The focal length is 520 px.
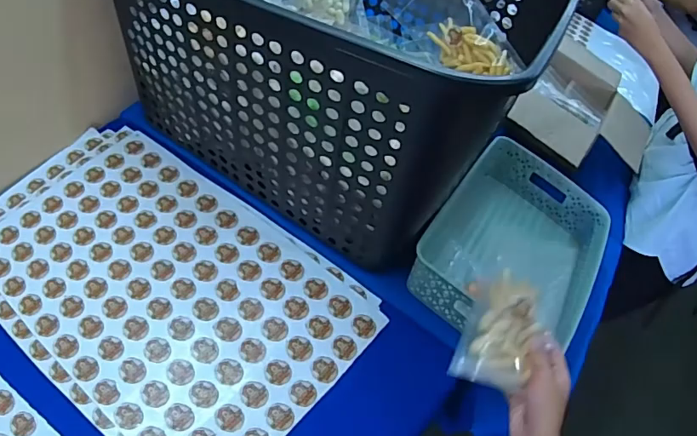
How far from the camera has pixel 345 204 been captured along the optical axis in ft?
1.940

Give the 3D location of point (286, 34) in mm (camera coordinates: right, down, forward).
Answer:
(-50, -165, 451)

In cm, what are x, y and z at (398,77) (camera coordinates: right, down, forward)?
(4.4, -11.2, 41.5)

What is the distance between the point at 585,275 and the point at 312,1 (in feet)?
1.980

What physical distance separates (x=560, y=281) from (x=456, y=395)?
0.230 meters

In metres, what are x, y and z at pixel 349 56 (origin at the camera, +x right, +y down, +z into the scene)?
(0.005, -0.135, 0.427)

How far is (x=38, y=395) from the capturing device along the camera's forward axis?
47.7cm

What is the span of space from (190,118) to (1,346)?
37.7cm

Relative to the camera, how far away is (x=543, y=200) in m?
0.819

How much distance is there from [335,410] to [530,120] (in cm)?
56.3

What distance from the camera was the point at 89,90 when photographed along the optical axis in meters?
0.701

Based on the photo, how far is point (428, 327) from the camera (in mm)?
651

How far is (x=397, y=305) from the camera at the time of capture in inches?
26.00

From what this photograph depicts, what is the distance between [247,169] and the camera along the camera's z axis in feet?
2.178

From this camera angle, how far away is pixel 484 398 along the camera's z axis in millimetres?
710

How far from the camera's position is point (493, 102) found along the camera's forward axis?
458 millimetres
